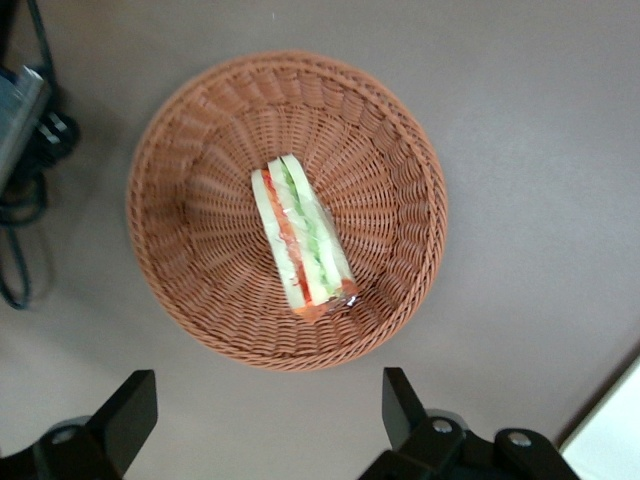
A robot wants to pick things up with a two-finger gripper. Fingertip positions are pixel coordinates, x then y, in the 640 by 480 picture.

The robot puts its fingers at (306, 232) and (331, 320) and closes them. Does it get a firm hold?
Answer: No

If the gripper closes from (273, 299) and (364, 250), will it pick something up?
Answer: Yes

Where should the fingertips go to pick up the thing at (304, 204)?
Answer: [[272, 286], [358, 250]]

